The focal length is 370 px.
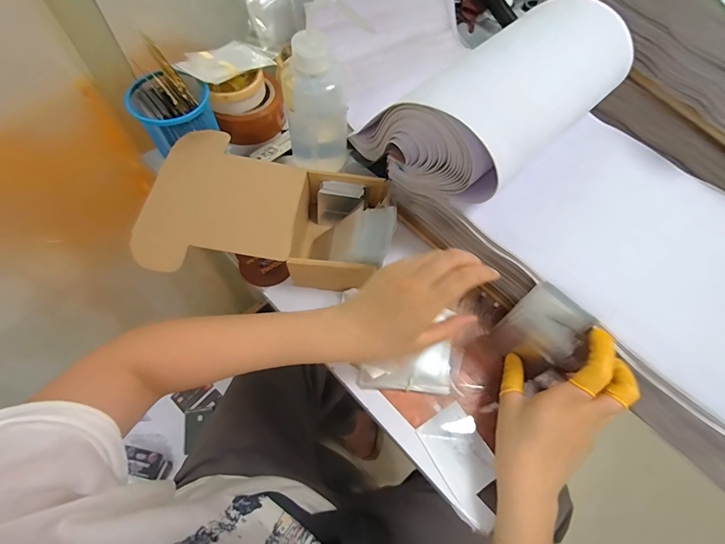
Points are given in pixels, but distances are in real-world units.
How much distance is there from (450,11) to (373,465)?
102.8 cm

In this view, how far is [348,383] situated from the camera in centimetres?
39.2

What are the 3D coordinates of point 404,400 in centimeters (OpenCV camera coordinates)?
(4.3, 13.3, 38.7)

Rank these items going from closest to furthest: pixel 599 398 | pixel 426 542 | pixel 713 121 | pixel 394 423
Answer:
pixel 599 398 → pixel 394 423 → pixel 713 121 → pixel 426 542

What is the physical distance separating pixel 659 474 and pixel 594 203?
1487mm

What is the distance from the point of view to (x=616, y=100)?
1.727 ft

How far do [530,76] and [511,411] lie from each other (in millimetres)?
350

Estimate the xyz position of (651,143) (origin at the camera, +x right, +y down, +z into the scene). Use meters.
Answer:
(0.403, -0.180, 0.522)

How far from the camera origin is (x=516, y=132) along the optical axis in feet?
1.396

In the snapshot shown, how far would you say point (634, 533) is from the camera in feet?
4.422

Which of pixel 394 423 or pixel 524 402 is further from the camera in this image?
pixel 394 423

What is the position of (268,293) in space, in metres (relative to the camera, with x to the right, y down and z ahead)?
(-0.109, 0.025, 0.434)

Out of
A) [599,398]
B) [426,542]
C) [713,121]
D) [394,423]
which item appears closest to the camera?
[599,398]

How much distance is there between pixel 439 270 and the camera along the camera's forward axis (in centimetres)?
31.1

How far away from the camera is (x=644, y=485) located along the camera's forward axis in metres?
1.396

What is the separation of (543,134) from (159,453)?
3.015 ft

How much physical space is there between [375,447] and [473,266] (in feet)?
2.793

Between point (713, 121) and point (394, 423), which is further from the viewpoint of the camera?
point (713, 121)

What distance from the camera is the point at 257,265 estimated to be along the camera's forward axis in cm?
44.9

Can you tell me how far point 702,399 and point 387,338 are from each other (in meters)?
0.282

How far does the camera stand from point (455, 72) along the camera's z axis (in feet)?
1.385

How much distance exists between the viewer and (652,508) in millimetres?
1345

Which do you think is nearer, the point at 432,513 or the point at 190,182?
the point at 190,182
